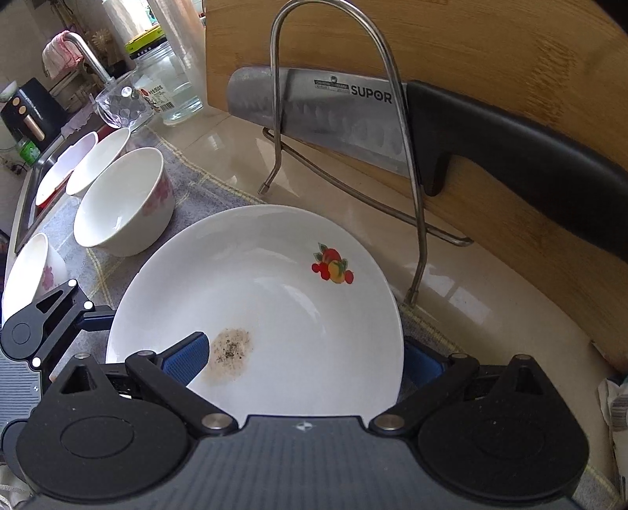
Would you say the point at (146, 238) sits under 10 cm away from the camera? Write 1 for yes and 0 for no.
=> 0
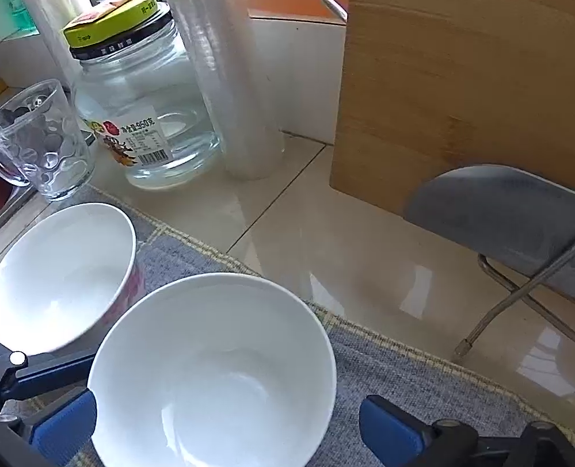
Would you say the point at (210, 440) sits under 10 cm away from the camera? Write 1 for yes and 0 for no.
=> 0
